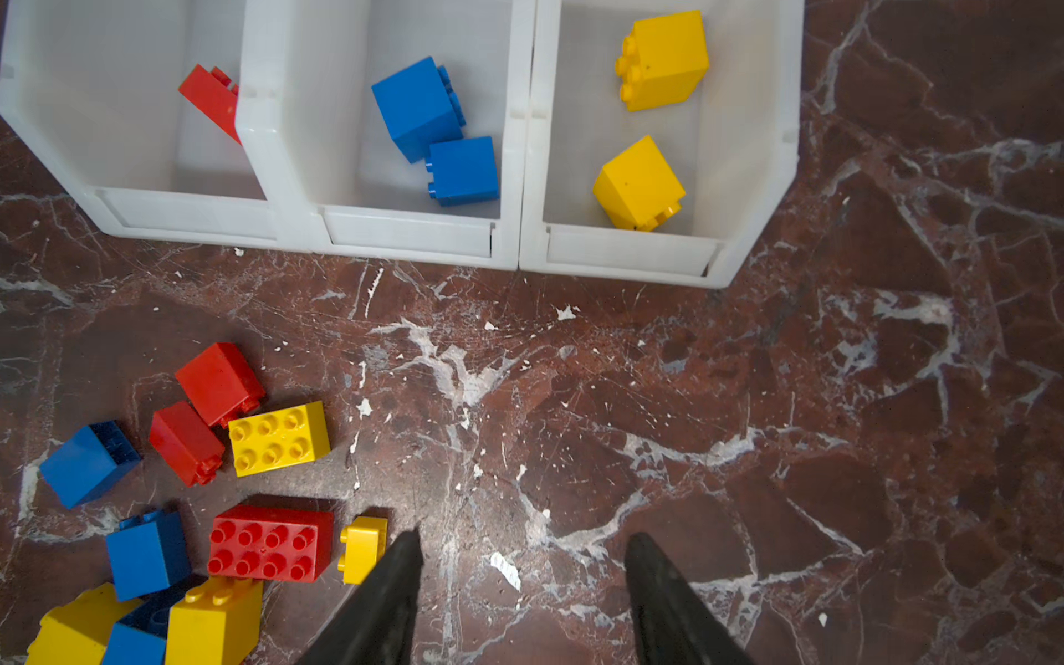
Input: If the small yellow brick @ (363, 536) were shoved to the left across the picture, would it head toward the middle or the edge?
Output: the edge
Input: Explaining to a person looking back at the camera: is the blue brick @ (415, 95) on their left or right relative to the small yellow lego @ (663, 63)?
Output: right
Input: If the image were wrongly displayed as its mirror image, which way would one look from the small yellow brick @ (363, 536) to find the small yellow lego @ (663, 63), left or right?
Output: left
